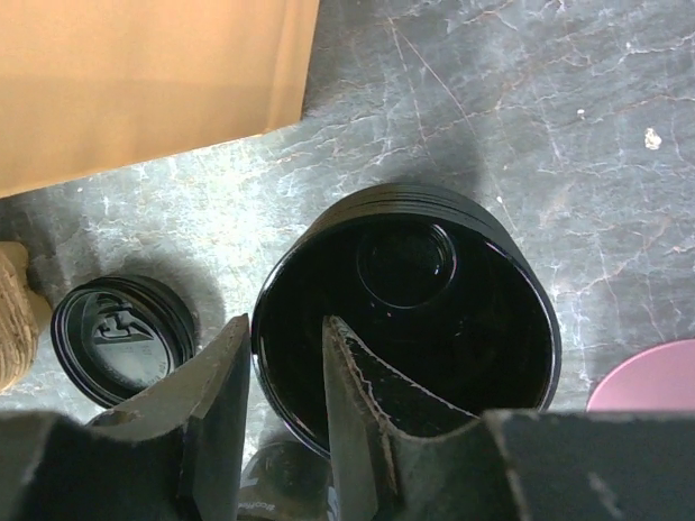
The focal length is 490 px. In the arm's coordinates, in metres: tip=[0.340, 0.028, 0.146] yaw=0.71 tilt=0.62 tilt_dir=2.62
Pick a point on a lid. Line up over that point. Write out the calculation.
Lid: at (117, 337)
Where the gripper would land: (345, 227)
Error right in the picture ≈ -0.141 m
Error up in the picture ≈ -0.074 m
Picture right, in the arm's axes = (cos(yaw), sin(yaw)) = (cos(0.71), sin(0.71)) = (0.758, 0.652)
Picture up, in the arm's axes = (-sin(yaw), cos(yaw)) = (-0.652, 0.758)
Move = error right × picture right + error up × picture up = -0.141 × (0.758, 0.652) + (-0.074) × (-0.652, 0.758) = (-0.059, -0.148) m
New position = tip + move = (0.340, 0.028) + (-0.059, -0.148) = (0.281, -0.120) m
Length of the move = √((-0.059)² + (-0.148)²) = 0.159 m
Lined up to begin with (within 0.02 m)? 0.159 ≥ 0.02, so no
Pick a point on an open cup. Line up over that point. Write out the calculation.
Open cup: at (446, 337)
Where the gripper would land: (345, 227)
Error right in the picture ≈ 0.053 m
Error up in the picture ≈ -0.023 m
Picture right, in the arm's axes = (cos(yaw), sin(yaw)) = (cos(0.71), sin(0.71)) = (0.758, 0.652)
Picture up, in the arm's axes = (-sin(yaw), cos(yaw)) = (-0.652, 0.758)
Move = error right × picture right + error up × picture up = 0.053 × (0.758, 0.652) + (-0.023) × (-0.652, 0.758) = (0.055, 0.017) m
New position = tip + move = (0.340, 0.028) + (0.055, 0.017) = (0.395, 0.045) m
Length of the move = √(0.055² + 0.017²) = 0.058 m
Lined up to begin with (within 0.02 m)? 0.058 ≥ 0.02, so no
